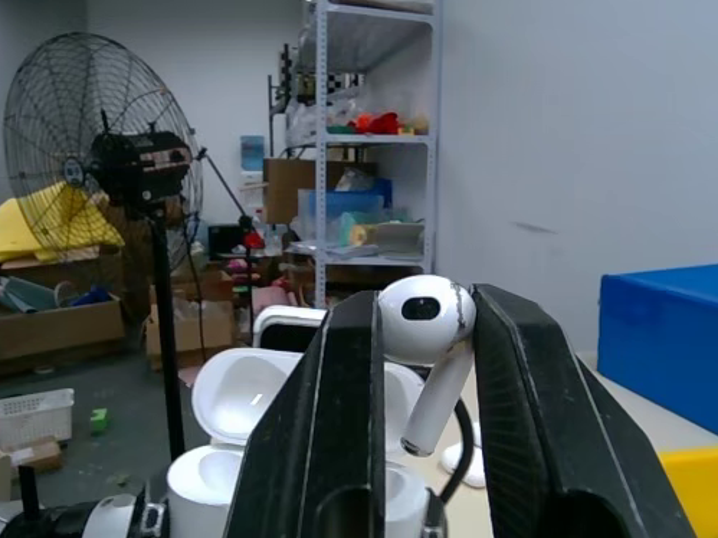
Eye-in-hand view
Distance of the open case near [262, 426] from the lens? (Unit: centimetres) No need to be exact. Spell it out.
seven centimetres
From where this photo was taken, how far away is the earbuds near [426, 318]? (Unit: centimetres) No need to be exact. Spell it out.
ten centimetres
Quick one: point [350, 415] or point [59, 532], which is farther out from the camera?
point [59, 532]
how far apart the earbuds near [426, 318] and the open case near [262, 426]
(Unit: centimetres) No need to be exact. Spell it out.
four centimetres
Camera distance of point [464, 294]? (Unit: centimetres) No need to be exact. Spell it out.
ten centimetres
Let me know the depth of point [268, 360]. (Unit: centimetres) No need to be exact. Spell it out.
nineteen centimetres
